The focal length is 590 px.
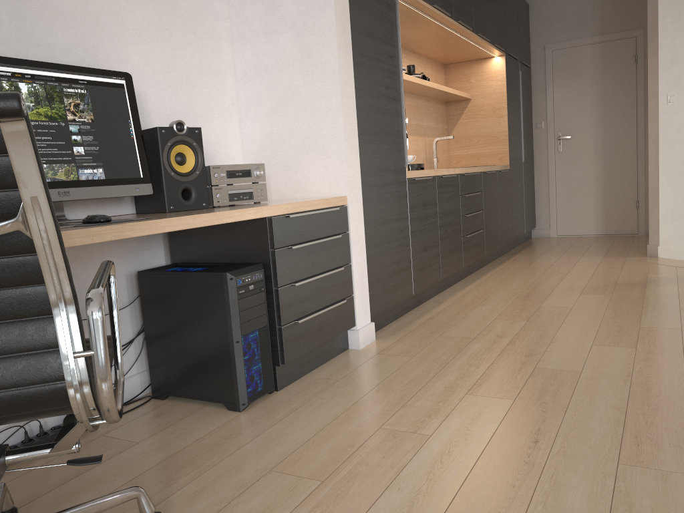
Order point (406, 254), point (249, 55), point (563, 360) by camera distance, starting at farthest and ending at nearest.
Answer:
point (406, 254) > point (249, 55) > point (563, 360)

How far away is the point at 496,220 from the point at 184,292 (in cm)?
365

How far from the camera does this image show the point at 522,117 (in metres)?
6.18

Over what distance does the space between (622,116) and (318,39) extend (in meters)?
4.70

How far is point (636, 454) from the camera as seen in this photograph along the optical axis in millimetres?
1667

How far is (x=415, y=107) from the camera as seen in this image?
16.9ft

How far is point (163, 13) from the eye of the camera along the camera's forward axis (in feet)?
8.49

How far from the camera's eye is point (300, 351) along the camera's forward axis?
245cm

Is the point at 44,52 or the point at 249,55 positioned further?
the point at 249,55

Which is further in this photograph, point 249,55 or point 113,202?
point 249,55

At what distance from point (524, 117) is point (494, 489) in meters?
5.42

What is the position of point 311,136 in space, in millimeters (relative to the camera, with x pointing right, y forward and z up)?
(-147, 2856, 578)

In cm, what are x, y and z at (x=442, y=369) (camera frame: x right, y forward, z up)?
(43, 252, -48)

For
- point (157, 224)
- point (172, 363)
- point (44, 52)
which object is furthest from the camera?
point (172, 363)

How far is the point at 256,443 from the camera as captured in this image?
192 cm

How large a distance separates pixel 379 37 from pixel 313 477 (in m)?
2.32

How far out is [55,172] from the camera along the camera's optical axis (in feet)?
6.40

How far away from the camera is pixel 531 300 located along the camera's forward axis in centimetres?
366

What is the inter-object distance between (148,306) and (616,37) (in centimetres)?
584

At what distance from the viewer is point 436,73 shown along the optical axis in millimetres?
5646

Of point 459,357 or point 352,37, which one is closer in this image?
point 459,357

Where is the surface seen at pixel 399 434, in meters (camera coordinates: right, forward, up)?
(0.18, 1.91, -0.57)

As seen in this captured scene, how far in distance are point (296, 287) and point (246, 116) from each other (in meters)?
1.07
